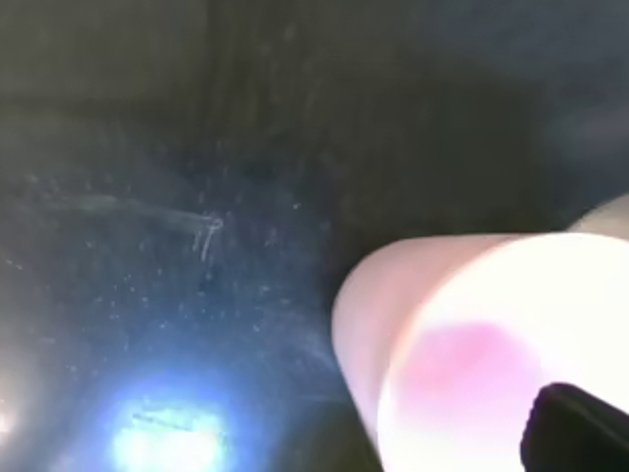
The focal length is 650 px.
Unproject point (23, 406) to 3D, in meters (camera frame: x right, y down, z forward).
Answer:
(-0.095, 0.057, 0.202)

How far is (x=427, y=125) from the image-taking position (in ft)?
0.765

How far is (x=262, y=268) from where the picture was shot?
0.726 ft

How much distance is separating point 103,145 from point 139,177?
16mm

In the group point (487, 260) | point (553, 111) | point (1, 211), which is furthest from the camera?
point (553, 111)

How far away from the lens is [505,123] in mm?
241

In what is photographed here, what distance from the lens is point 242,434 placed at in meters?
0.223

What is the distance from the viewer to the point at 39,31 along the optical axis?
194 mm

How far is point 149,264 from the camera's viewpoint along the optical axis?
0.210m

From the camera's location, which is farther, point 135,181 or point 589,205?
point 589,205

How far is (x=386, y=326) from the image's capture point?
161 millimetres

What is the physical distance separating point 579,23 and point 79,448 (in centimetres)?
22.6

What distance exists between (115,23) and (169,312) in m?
0.097

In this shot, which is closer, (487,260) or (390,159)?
(487,260)

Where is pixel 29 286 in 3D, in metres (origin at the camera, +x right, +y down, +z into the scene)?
(-0.092, 0.017, 0.200)

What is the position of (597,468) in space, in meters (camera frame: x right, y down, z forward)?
(0.034, 0.029, 0.090)

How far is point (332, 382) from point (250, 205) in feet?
0.222

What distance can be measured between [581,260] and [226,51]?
12.3 centimetres

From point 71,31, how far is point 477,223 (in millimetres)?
153

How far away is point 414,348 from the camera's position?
14.6 centimetres

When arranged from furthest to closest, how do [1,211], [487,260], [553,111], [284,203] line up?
[553,111] > [284,203] > [1,211] > [487,260]

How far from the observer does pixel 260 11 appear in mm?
214
